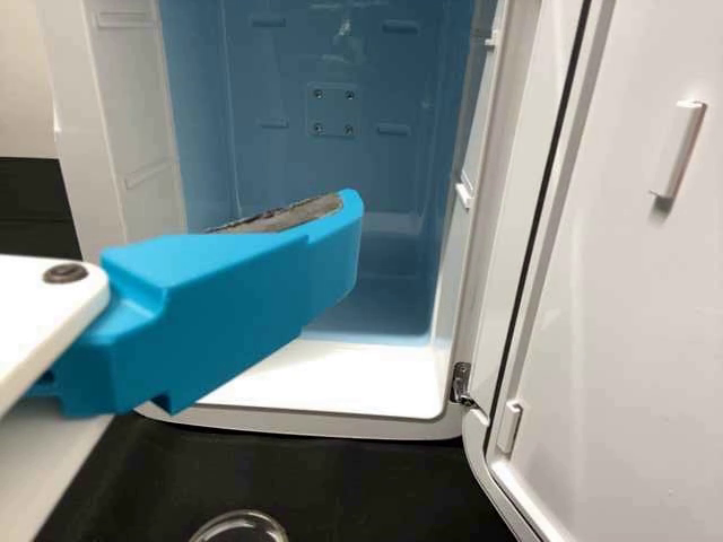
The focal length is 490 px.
please estimate depth for point (359,385)
A rough figure will do. Tell me briefly.
Approximately 15 inches.
Say the depth of point (637,89). A rough figure will do. Tell me briefly.
Roughly 8 inches from the viewpoint.
Estimate how far from the lens point (286,123) is. A rough figure will do. Tell me briefly.
Looks like 18 inches.
Please report the distance between the lens and point (423,87). A rough figure will do. Tell me briefly.
18 inches, roughly.
Measure how far point (359,385) and point (423,87) are from each other. A rough figure will do. Tell me briefly.
About 11 inches, straight-line.
Where along the depth axis is point (494,192), counting from the camera? A rough figure will do. Tell me briefly.
Looks like 11 inches.
